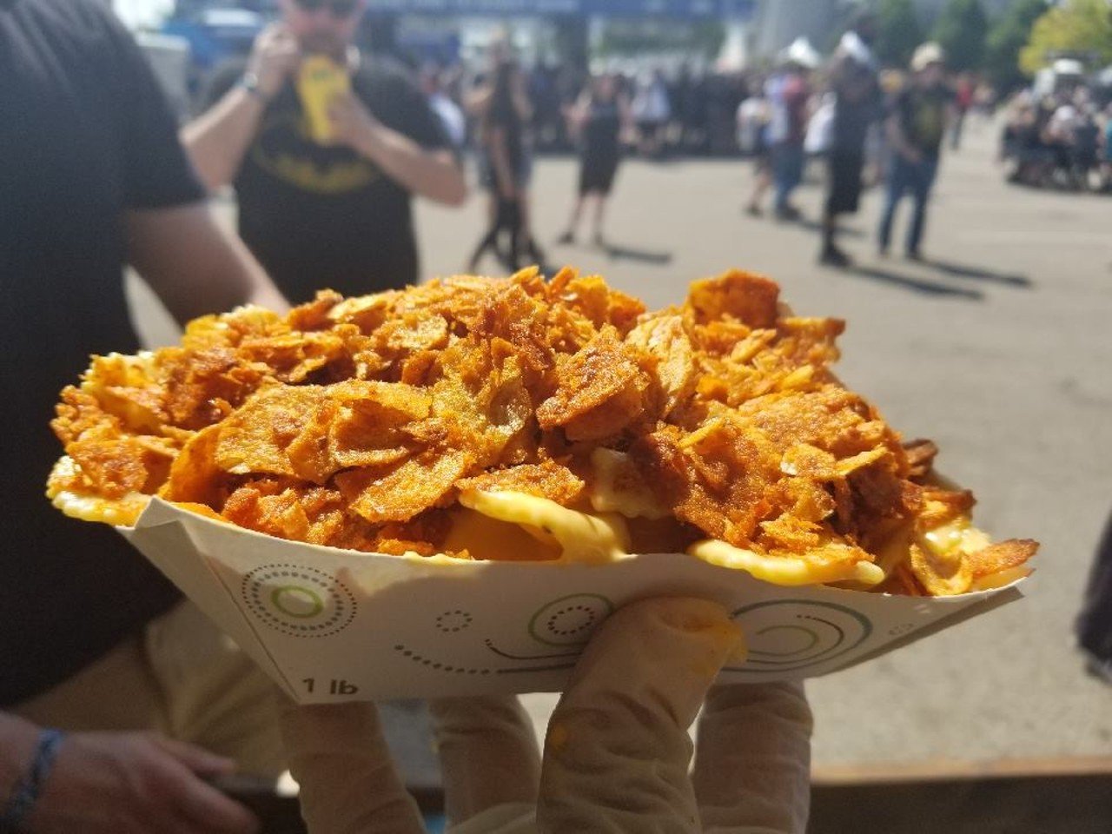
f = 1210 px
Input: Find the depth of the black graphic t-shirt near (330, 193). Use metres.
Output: 2.13 meters
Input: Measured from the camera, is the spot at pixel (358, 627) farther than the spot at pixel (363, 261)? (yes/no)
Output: No
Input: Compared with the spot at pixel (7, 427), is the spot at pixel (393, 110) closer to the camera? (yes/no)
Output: No
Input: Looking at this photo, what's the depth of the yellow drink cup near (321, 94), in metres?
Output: 2.04 meters
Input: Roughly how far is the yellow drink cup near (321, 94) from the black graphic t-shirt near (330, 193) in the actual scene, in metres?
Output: 0.17 meters
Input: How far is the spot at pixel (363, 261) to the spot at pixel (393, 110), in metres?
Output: 0.27 meters
